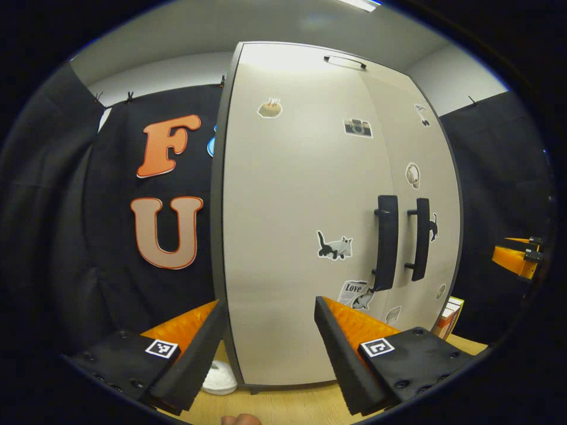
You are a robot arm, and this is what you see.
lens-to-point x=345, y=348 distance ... 7.0 cm
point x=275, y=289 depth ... 23.5 cm
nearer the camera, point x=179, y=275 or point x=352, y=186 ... Point x=352, y=186
